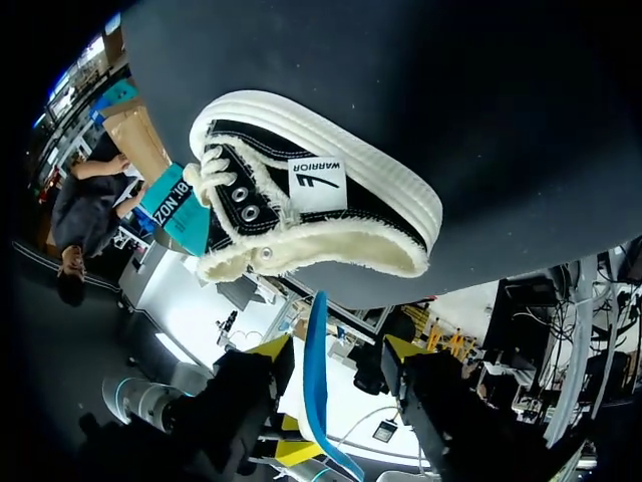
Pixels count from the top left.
Prompt: i need the depth for the spot at column 384, row 398
Response: Estimated at 2.95 metres.

Prompt: i need the depth for the spot at column 277, row 107
Response: Estimated at 0.13 metres.

Prompt: i need the depth for the spot at column 281, row 200
Response: Estimated at 0.13 metres.

Prompt: i need the depth for the spot at column 429, row 327
Response: Estimated at 2.91 metres.

Prompt: i need the depth for the spot at column 489, row 158
Response: Estimated at 0.09 metres.

Prompt: i need the depth for the spot at column 445, row 322
Response: Estimated at 2.56 metres.

